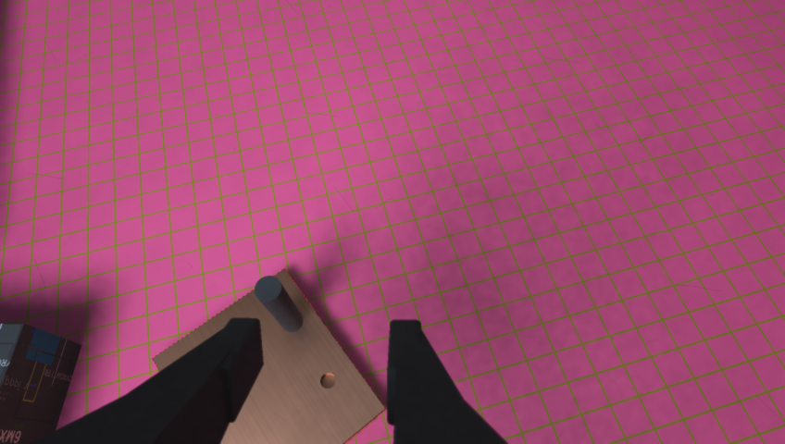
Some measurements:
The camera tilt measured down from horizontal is 63°.
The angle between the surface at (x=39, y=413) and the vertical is 0°.
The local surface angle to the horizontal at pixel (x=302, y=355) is 0°.
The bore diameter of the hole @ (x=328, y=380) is 0.3 in.
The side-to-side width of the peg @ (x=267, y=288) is 0.5 in.
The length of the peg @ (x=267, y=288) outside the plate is 2.1 in.
